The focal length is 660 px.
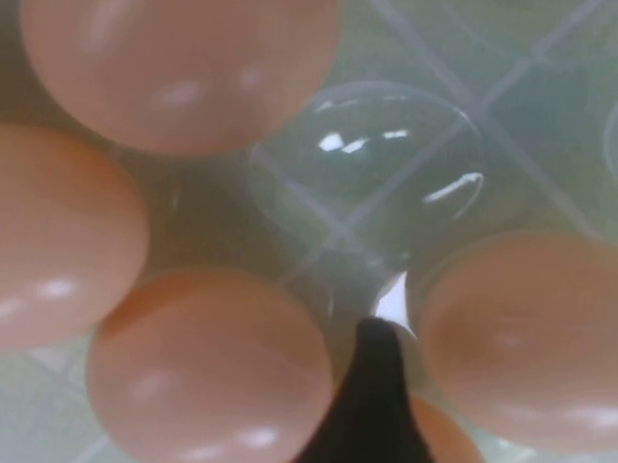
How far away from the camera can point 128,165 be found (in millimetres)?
150

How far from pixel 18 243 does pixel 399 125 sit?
0.266ft

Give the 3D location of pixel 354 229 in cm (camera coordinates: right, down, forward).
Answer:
(1.1, -0.1, 15.6)

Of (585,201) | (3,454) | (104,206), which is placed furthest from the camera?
(3,454)

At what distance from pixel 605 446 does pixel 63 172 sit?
4.56 inches

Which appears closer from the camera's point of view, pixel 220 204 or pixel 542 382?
pixel 542 382

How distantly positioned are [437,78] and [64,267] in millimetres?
85

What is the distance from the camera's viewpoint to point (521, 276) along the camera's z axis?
0.426 ft

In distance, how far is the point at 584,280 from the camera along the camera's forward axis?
0.128 meters

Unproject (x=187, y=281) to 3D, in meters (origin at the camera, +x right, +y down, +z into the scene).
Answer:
(-0.025, 0.011, 0.138)

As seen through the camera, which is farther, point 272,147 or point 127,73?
point 272,147

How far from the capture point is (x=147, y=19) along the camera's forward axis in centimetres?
10.4

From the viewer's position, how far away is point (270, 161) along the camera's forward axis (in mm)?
149

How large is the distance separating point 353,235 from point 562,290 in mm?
49

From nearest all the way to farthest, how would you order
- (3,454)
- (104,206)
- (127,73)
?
1. (127,73)
2. (104,206)
3. (3,454)

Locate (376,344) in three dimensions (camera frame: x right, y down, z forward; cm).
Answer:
(1.3, 2.2, 12.8)

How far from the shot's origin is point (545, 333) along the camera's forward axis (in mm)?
128

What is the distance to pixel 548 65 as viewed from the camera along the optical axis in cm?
13.9

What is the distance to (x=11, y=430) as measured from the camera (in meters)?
0.184

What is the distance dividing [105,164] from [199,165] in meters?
0.024

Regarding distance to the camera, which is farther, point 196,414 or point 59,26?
point 196,414

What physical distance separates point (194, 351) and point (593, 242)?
83mm

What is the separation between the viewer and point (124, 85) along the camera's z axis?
110mm
